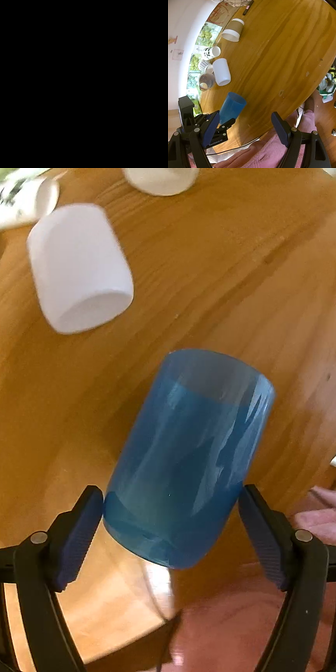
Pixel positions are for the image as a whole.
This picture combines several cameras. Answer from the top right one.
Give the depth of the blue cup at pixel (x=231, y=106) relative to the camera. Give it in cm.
19.6 centimetres

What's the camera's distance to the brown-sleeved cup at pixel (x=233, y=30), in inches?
9.4 inches

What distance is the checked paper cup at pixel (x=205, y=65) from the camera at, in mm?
343 millimetres

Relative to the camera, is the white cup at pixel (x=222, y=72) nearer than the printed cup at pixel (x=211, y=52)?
yes

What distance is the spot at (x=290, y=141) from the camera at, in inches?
2.2 inches

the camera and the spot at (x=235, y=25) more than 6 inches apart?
yes

